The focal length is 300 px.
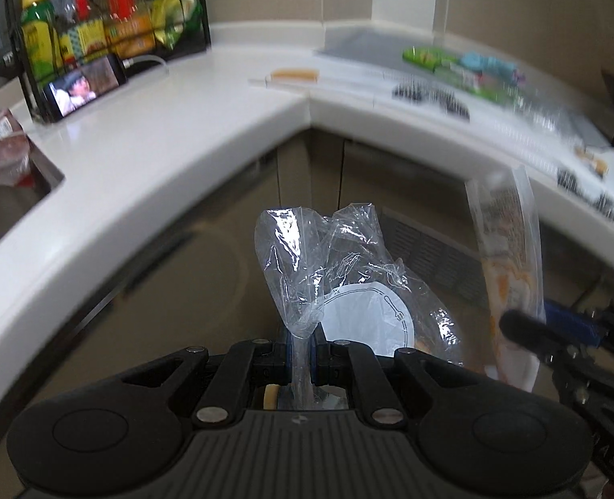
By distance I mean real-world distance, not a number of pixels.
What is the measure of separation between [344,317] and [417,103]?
0.22 meters

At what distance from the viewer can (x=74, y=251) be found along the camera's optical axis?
140 millimetres

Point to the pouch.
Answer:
[505, 249]

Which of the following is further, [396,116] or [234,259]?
[234,259]

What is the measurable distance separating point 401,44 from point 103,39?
1.888 feet

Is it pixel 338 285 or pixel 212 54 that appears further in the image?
pixel 212 54

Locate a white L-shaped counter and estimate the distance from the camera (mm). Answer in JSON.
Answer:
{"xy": [147, 148], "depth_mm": 214}

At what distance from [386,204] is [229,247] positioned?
0.20m

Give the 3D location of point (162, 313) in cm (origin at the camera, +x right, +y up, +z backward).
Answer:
(-13.6, -6.0, -25.2)

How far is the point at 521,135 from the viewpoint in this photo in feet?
0.71

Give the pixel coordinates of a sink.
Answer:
[15,192]

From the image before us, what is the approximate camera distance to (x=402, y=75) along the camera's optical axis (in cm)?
32.0

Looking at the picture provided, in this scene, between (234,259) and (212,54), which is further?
(212,54)

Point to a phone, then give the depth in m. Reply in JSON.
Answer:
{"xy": [85, 86], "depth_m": 0.349}

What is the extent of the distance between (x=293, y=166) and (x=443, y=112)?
0.614ft

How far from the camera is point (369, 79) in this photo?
0.899ft

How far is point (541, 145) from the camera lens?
8.18 inches

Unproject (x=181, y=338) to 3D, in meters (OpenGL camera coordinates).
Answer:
(-0.138, -0.097, -0.294)

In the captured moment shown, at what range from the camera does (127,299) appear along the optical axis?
0.675ft

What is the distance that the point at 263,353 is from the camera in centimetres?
9.9

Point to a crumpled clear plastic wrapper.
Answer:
(332, 269)

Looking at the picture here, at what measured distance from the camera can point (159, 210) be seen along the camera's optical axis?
19.4cm
